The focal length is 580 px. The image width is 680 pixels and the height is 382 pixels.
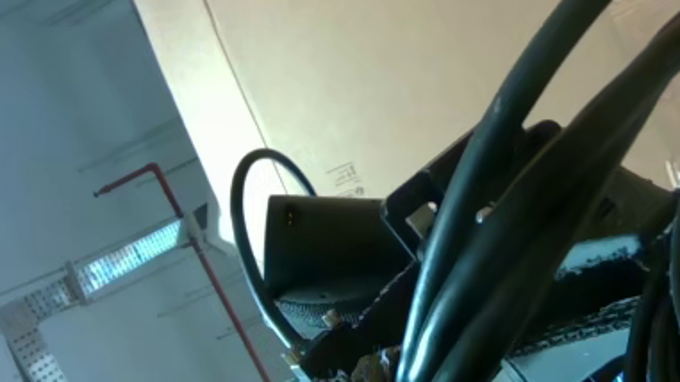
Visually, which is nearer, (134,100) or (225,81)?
(225,81)

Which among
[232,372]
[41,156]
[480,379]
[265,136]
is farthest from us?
[232,372]

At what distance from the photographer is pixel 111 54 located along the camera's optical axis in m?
3.615

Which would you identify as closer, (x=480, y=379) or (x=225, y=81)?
(x=480, y=379)

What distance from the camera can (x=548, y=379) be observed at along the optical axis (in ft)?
0.581

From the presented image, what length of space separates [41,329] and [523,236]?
2.659 meters

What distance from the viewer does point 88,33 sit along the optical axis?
11.898 feet

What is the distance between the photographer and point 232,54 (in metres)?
1.146

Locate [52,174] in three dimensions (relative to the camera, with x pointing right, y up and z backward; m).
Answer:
(-1.466, 0.092, -3.232)

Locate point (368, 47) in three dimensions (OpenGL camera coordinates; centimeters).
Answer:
(5.5, 26.4, -106.1)

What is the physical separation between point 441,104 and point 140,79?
2.932 m

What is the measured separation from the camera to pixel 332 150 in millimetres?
1116

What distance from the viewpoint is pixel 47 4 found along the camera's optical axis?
3.663 m

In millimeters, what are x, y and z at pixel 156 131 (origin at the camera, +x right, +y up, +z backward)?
(-1070, 359, -3619)

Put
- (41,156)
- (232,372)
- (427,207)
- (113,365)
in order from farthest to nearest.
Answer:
(232,372) > (41,156) > (113,365) > (427,207)

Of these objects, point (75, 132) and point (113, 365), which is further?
point (75, 132)

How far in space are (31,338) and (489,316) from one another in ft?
8.239

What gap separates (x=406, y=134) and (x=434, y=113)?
0.067 m

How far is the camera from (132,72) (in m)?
3.598

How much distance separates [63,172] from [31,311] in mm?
1160

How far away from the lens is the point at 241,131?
117.0 cm

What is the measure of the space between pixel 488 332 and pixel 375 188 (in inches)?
40.44

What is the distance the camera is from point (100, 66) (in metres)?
3.638
